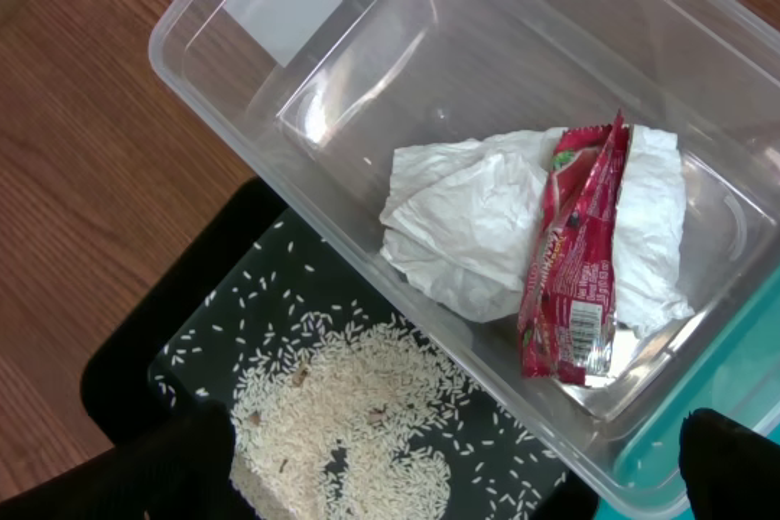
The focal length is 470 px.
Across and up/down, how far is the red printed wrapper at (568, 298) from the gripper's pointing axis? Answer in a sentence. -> Aligning the claw with the red printed wrapper at (568, 298) in the gripper's frame takes 56 millimetres right and 50 millimetres down.
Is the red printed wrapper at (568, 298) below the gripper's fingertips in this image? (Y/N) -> N.
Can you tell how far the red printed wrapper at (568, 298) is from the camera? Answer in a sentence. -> The red printed wrapper is at a depth of 240 millimetres.
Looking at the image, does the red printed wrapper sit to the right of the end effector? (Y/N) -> Y
